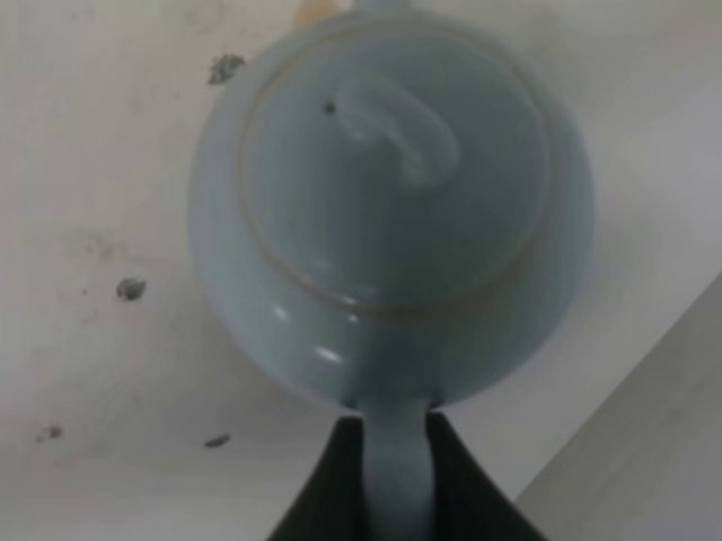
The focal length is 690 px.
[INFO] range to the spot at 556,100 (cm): 25
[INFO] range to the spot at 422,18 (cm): 21
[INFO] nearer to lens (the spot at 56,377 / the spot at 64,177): spot at 64,177
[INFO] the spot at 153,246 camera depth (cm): 23
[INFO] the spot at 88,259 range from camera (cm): 23
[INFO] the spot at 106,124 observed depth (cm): 21
